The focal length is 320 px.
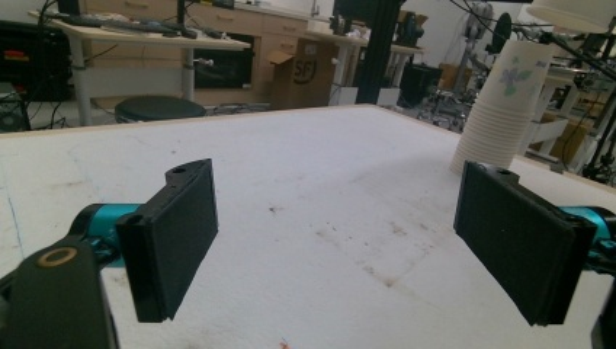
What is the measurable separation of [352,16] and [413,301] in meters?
2.655

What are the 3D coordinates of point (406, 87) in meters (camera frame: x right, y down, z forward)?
(1.030, -0.909, 3.314)

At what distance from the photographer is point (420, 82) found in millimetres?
3288

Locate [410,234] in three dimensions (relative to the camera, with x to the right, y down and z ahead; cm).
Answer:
(9.4, 5.5, 28.8)

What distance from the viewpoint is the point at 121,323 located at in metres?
0.167

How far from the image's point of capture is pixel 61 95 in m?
2.059

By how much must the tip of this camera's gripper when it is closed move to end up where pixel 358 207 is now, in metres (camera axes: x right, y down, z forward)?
(0.041, 0.026, 0.205)

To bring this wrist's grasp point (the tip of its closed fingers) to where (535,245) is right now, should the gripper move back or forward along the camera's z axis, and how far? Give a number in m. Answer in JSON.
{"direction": "back", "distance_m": 0.043}

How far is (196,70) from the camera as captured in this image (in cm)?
252.8

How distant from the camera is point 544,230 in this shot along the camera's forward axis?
68 mm

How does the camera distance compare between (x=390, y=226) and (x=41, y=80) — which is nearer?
(x=390, y=226)

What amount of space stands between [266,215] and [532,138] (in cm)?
284.3

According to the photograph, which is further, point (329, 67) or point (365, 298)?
point (329, 67)

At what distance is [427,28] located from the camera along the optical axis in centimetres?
368.7

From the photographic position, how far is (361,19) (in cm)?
249.8

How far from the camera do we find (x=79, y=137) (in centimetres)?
36.1

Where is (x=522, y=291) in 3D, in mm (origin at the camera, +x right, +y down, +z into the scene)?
(51, 28, 74)

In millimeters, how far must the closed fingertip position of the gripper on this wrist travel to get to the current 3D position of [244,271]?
129

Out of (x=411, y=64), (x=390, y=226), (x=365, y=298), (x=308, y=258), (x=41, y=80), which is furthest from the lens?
(x=411, y=64)

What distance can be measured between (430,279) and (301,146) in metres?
0.262

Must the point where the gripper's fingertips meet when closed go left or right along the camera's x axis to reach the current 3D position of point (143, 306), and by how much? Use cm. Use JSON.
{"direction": "left", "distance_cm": 4.5}

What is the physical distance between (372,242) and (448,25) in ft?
14.018

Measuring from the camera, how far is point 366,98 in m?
1.572

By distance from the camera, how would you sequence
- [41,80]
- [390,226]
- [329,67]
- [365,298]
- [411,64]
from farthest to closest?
[411,64] → [329,67] → [41,80] → [390,226] → [365,298]

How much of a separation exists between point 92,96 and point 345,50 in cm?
166.6

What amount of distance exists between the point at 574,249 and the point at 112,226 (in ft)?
0.327

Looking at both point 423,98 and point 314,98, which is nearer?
point 314,98
